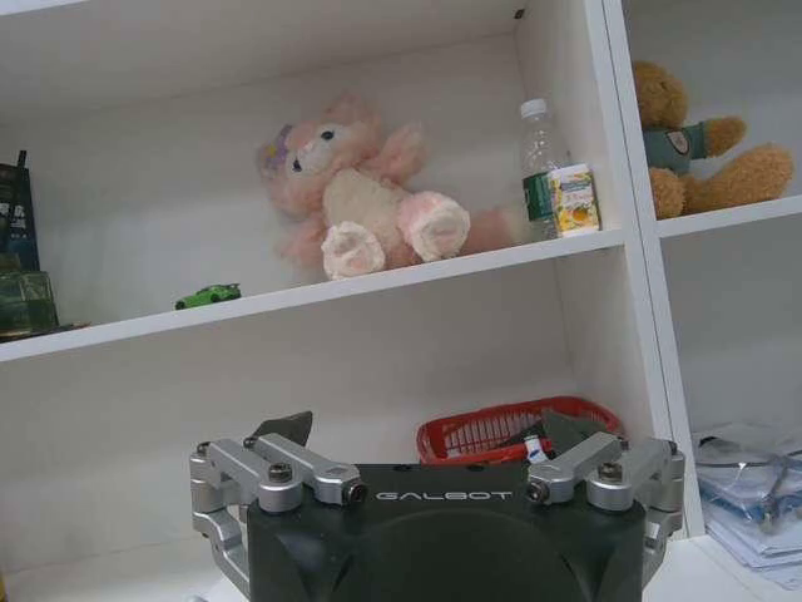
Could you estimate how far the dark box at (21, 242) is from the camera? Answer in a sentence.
The depth is 718 mm.

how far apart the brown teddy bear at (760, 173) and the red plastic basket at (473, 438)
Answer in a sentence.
The distance is about 501 mm.

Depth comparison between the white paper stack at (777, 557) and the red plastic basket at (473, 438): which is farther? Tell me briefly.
The red plastic basket, I'd say.

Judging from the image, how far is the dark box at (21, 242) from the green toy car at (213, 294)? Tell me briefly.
Estimated: 367 mm.

